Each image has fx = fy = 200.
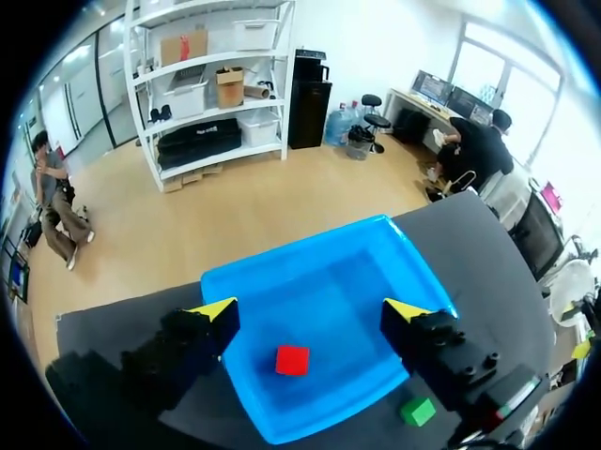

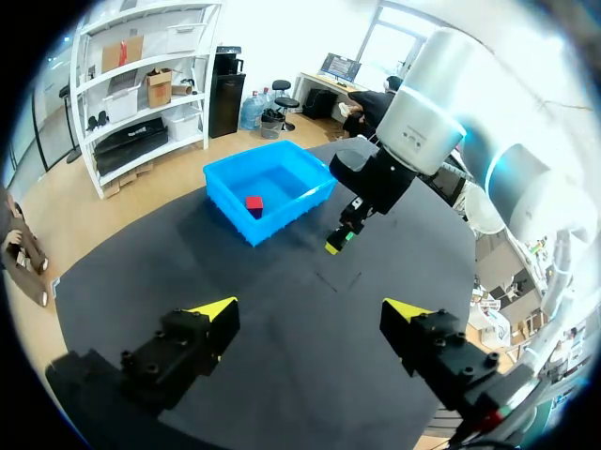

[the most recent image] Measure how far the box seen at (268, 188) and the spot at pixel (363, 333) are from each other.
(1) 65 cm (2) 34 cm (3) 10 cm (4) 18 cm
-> (2) 34 cm
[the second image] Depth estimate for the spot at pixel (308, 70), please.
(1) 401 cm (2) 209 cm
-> (2) 209 cm
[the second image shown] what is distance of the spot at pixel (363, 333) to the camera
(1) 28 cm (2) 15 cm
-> (1) 28 cm
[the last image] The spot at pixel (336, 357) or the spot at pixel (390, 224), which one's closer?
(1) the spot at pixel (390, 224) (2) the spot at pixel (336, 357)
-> (2) the spot at pixel (336, 357)
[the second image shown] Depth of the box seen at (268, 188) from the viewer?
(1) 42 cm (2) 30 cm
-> (1) 42 cm
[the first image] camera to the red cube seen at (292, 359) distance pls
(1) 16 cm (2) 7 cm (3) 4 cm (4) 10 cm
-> (1) 16 cm
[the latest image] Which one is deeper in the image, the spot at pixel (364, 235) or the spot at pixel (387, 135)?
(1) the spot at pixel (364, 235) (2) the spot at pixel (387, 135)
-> (1) the spot at pixel (364, 235)
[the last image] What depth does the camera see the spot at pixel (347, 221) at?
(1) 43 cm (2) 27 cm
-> (2) 27 cm
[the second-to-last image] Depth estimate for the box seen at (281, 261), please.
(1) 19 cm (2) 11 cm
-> (1) 19 cm
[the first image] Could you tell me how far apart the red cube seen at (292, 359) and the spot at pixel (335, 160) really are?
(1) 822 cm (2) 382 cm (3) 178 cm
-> (3) 178 cm
